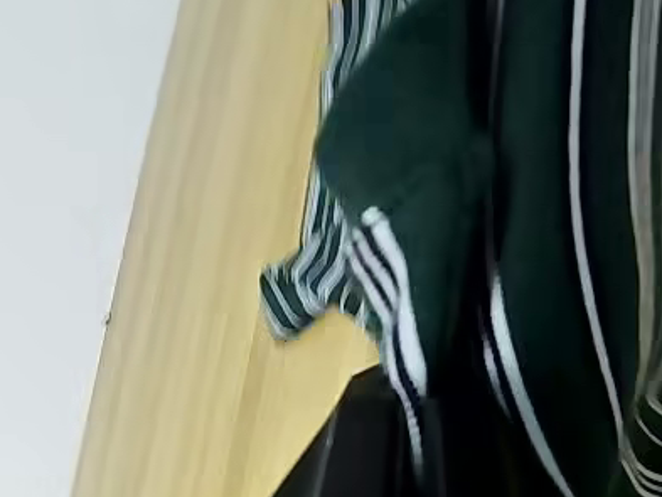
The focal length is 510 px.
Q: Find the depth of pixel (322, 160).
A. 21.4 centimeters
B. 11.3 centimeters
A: B
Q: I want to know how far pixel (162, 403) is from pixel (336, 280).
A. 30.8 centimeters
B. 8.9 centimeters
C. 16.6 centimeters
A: A
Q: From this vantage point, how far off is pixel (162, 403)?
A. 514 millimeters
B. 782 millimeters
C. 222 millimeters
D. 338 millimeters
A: A
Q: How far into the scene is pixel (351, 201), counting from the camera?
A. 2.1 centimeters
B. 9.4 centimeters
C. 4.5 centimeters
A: B
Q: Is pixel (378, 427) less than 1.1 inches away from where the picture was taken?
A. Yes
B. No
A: B
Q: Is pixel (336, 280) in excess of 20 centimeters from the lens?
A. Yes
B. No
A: A
